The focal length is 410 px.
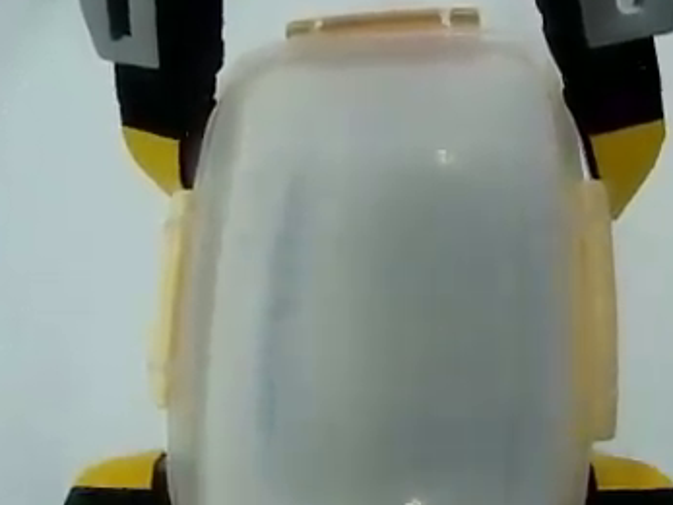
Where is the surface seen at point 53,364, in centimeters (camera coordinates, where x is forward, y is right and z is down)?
(21.3, -18.7, 6.8)

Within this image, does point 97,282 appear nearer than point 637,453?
No

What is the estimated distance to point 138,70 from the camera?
0.280 ft

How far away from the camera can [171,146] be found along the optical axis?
0.11m

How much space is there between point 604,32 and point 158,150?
0.12 metres

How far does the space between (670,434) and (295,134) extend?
0.642ft

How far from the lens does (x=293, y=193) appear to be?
5.58 inches

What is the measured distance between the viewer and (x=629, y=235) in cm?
14.5

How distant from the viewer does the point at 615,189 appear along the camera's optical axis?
0.282 feet

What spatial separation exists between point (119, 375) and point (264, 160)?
144 millimetres

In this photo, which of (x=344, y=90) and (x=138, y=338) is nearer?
(x=344, y=90)

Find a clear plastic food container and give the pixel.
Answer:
(386, 321)

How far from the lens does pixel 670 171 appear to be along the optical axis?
145 millimetres

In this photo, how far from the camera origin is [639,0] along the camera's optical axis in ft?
0.17

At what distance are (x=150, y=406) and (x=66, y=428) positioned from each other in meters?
0.08

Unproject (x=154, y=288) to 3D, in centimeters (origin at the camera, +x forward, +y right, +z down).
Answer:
(20.1, -9.6, 1.8)

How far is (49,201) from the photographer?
253 mm

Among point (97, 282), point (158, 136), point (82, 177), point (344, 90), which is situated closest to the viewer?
point (158, 136)
